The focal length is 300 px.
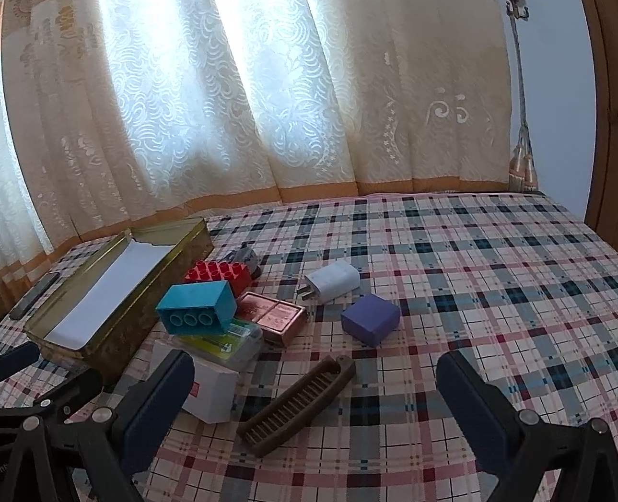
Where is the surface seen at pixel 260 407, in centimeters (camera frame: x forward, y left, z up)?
(19.9, 3.8, -11.8)

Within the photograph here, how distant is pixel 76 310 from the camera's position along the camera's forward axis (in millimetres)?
343

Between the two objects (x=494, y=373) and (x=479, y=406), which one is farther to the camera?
(x=494, y=373)

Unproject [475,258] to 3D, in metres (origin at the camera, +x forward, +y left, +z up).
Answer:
(0.315, -0.200, -0.007)

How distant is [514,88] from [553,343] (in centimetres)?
49.7

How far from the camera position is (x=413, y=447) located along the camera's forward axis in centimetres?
15.1

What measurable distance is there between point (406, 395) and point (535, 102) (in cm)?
62.2

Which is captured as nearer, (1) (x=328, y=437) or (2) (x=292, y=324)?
(1) (x=328, y=437)

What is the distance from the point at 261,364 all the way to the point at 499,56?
0.578 m

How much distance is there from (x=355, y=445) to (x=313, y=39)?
1.695 ft

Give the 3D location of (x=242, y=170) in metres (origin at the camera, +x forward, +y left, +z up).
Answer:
(0.525, 0.123, 0.150)

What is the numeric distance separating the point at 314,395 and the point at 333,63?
47.0cm

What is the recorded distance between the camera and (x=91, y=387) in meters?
0.125

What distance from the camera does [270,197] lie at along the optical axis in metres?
0.558

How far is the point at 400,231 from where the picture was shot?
0.400m

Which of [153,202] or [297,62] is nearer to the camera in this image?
[297,62]

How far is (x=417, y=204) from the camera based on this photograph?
46.9 cm

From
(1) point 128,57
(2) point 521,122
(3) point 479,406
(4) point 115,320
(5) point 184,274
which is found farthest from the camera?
(2) point 521,122

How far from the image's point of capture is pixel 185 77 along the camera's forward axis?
1.452ft

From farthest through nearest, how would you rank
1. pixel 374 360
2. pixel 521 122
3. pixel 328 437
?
pixel 521 122, pixel 374 360, pixel 328 437

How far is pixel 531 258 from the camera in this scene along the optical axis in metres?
0.294

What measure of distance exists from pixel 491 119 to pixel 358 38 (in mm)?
269

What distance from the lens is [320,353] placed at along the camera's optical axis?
239mm
